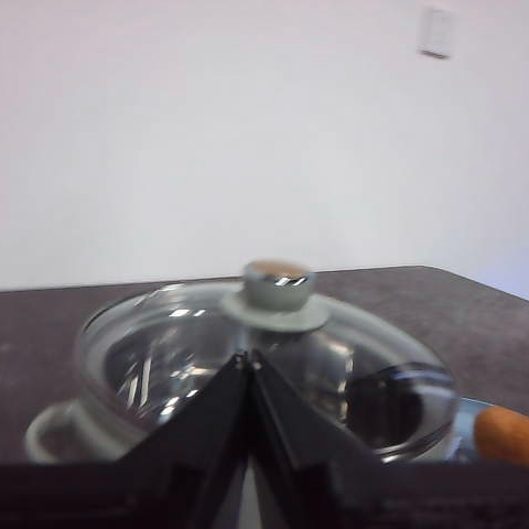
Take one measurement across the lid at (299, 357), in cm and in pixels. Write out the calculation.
Physical size ≈ 24.6 cm
Edge pixels: (79, 337), (447, 371)
Size in the image = √((447 − 79)² + (371 − 337)²) = 370 px
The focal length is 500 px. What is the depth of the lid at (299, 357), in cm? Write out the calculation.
Depth = focal length × physical size / size in the image = 500 × 24.6 / 370 = 33.2 cm
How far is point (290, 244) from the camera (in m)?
1.01
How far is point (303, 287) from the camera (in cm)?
30.4
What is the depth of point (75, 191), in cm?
76.8
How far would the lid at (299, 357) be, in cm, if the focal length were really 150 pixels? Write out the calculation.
Depth = focal length × physical size / size in the image = 150 × 24.6 / 370 = 10.0 cm
